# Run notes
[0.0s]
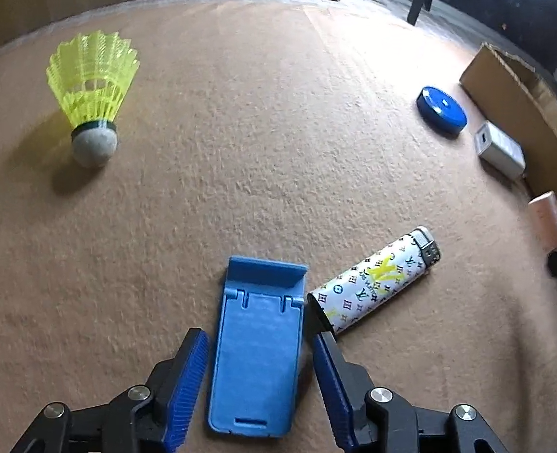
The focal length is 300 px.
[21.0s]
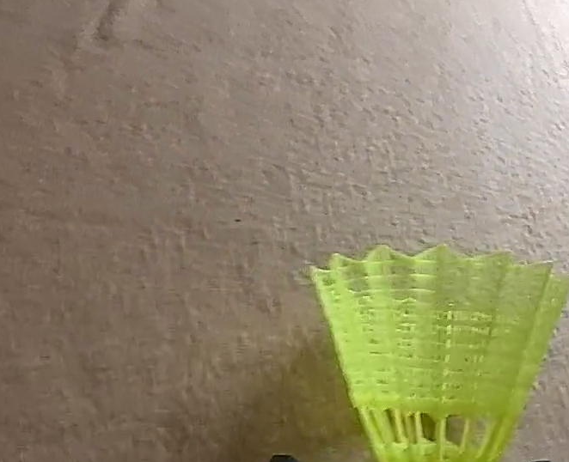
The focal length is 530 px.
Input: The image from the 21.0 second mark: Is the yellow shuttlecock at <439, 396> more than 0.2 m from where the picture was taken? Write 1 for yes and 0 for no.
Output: 0
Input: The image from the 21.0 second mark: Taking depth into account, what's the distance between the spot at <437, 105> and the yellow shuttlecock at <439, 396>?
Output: approximately 0.126 m
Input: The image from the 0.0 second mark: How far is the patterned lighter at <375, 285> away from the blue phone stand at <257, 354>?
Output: approximately 0.063 m
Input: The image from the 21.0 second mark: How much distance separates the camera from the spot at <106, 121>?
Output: approximately 0.182 m
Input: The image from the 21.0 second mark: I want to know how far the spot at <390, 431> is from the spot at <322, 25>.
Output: approximately 0.171 m
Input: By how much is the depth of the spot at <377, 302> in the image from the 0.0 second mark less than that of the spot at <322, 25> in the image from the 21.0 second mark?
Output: 0.084 m
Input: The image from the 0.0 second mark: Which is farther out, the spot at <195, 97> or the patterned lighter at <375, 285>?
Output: the spot at <195, 97>
